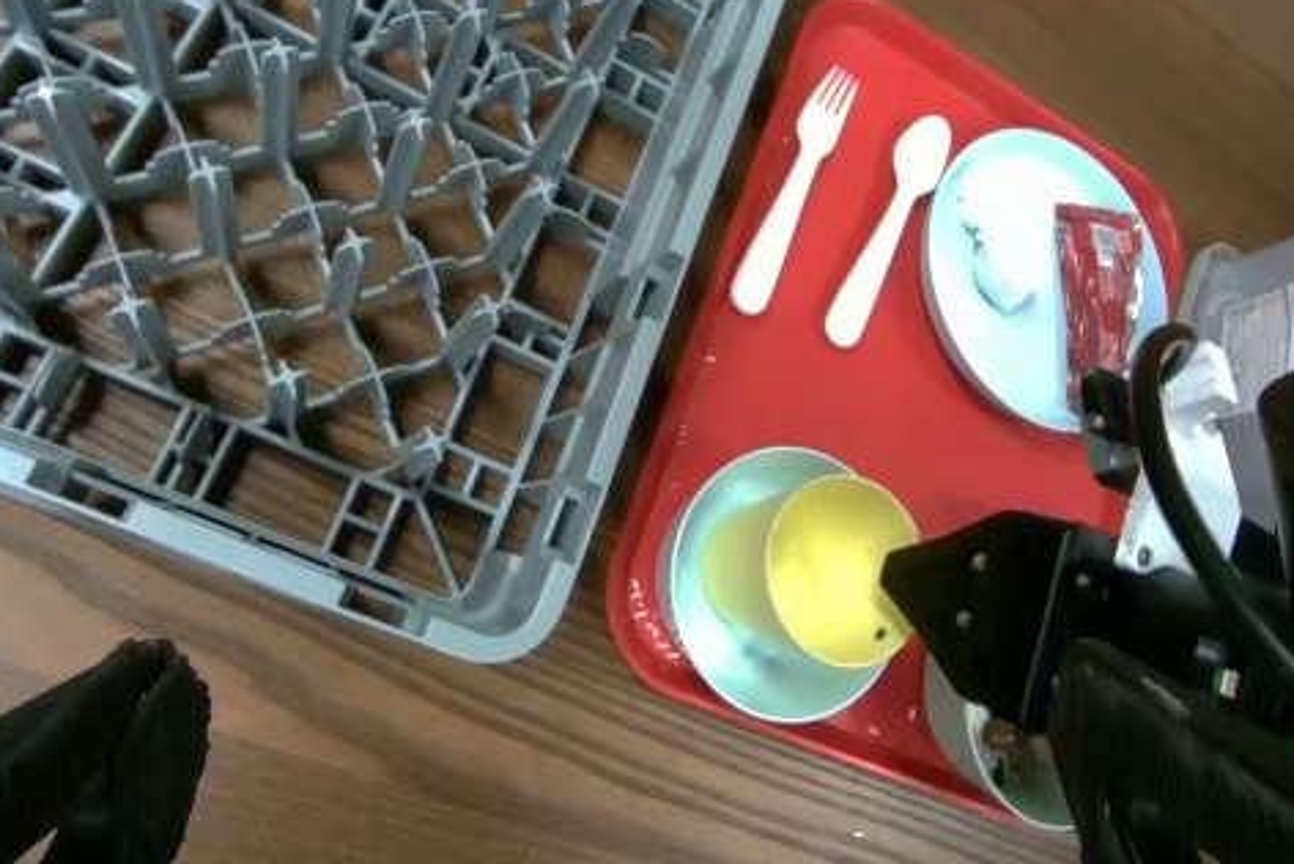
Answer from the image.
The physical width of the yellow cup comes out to 7.1 cm.
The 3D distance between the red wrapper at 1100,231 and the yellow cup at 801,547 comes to 33.3 cm.
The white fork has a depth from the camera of 50.0 cm.
